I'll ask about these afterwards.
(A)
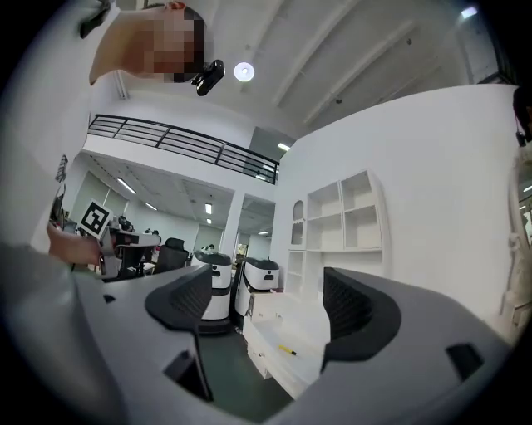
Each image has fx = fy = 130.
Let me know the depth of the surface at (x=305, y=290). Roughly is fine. 106 centimeters
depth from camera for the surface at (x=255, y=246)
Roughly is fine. 787 centimeters
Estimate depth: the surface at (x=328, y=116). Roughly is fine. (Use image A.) 387 centimeters
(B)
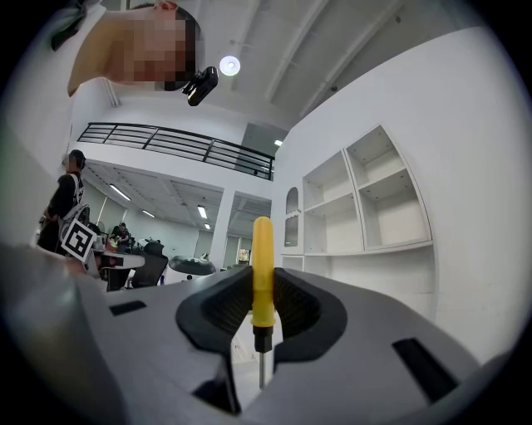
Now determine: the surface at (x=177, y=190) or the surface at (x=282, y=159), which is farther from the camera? the surface at (x=177, y=190)
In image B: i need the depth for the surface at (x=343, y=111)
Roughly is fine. 101 centimeters
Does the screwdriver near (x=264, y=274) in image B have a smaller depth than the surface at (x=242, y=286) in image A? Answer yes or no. yes
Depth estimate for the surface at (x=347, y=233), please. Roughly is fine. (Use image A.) 91 centimeters
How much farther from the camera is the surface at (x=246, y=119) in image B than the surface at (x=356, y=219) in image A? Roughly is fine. 240 centimeters
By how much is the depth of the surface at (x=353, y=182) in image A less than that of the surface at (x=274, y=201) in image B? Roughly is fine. 136 centimeters
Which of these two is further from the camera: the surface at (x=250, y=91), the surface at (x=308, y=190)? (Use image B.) the surface at (x=250, y=91)
